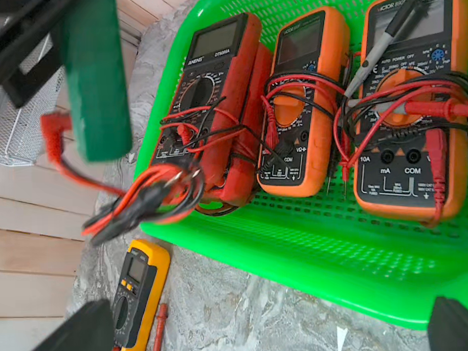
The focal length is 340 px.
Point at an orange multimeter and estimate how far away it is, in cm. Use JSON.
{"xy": [312, 41], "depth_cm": 34.0}
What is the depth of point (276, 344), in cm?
31.6
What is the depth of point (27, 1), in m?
0.164
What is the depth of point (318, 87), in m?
0.311
